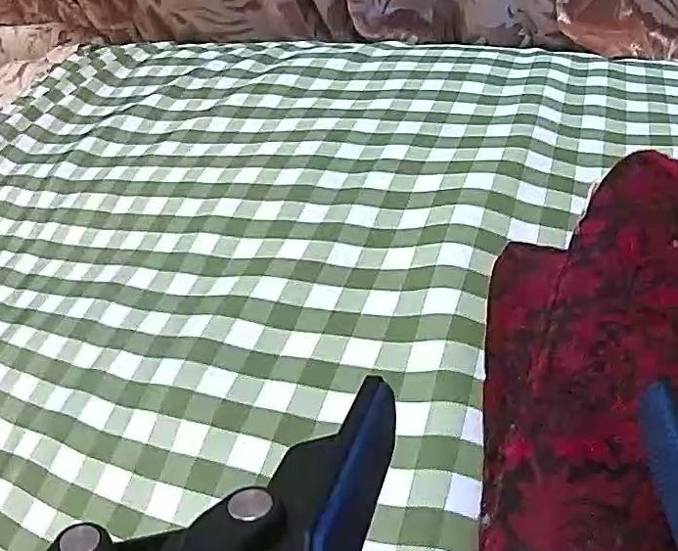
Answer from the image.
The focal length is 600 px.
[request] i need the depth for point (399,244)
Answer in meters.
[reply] approximately 0.296 m
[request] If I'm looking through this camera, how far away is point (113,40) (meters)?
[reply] approximately 0.614 m
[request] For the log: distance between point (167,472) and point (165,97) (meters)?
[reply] approximately 0.347 m
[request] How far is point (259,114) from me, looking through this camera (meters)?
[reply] approximately 0.430 m
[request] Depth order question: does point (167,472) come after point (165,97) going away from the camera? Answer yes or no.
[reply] no
